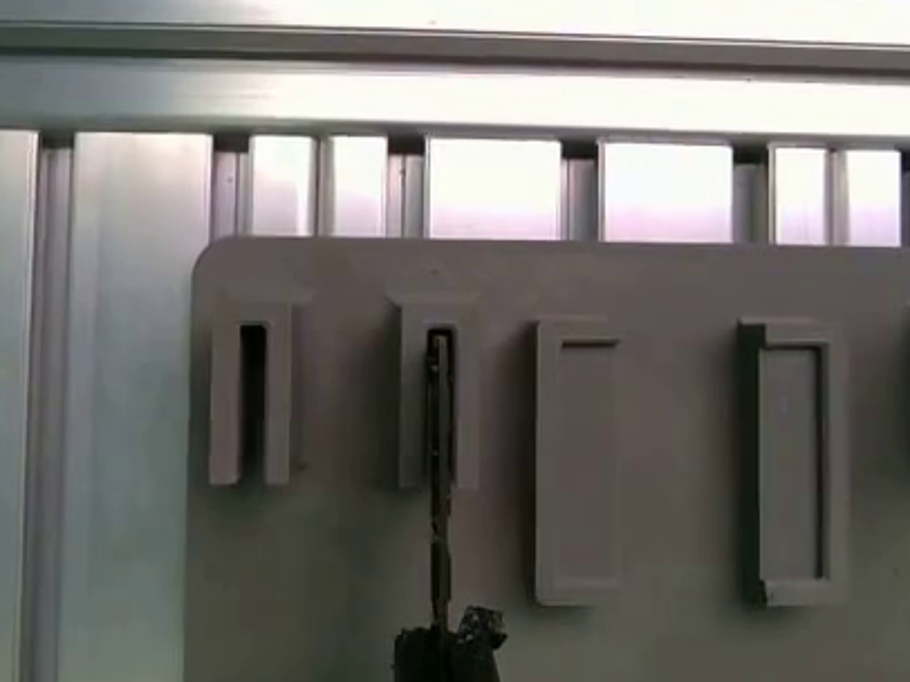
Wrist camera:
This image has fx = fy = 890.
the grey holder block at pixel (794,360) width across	2.0 centimeters
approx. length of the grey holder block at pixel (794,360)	5.8 centimeters
